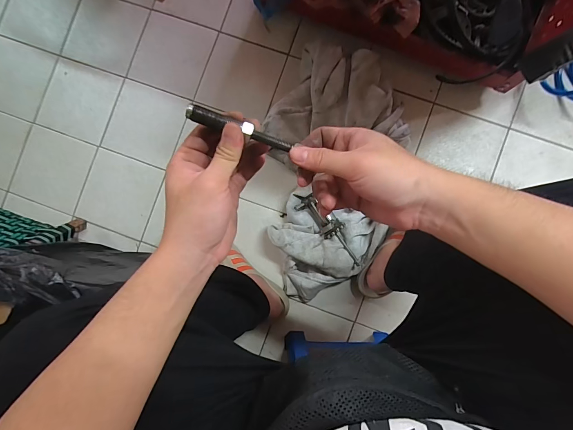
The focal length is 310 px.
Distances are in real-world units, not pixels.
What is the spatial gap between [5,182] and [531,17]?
1404 mm

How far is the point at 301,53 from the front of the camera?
82.7 cm

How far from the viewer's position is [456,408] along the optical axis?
0.305 meters

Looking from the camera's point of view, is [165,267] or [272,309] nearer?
[165,267]

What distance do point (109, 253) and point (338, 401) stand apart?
660 mm

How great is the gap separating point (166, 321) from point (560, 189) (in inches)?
18.24

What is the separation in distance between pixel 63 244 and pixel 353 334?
0.741 metres

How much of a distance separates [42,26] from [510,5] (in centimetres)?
121.6

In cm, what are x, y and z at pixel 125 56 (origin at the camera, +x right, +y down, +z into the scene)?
(-45.4, -44.5, 87.1)

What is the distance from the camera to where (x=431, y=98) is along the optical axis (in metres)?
0.810

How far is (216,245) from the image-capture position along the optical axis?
0.283 m

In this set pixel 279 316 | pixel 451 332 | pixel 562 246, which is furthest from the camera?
pixel 279 316

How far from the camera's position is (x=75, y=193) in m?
0.852

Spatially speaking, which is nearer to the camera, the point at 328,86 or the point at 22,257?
the point at 22,257

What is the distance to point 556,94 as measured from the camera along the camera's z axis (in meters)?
0.802

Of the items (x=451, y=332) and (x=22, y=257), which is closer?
(x=451, y=332)

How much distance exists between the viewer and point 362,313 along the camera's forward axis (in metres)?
0.796

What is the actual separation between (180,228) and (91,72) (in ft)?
2.854

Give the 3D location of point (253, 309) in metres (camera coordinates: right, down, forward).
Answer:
(-0.068, 0.196, 0.645)

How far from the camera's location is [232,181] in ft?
1.087

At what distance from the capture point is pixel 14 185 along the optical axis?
0.868 m

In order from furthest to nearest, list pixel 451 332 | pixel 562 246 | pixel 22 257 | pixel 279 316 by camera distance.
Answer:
1. pixel 279 316
2. pixel 22 257
3. pixel 451 332
4. pixel 562 246

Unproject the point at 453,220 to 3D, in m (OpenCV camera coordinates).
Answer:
(0.140, 0.005, 0.260)
